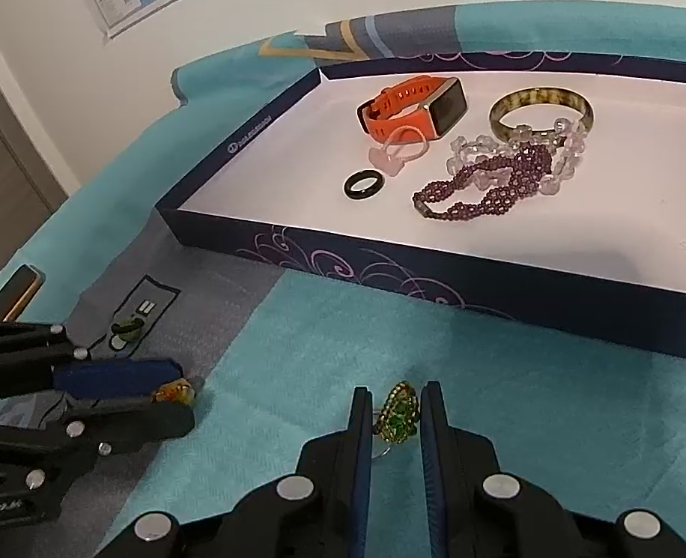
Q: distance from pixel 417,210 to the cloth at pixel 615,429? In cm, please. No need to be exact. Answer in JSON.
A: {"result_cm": 14}
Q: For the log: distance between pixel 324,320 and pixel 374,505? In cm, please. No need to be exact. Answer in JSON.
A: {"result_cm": 8}
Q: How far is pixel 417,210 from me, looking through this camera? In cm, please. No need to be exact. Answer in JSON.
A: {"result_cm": 22}
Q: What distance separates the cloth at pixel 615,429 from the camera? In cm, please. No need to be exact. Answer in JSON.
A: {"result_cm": 12}
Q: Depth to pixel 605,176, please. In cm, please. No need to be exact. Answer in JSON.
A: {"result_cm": 19}
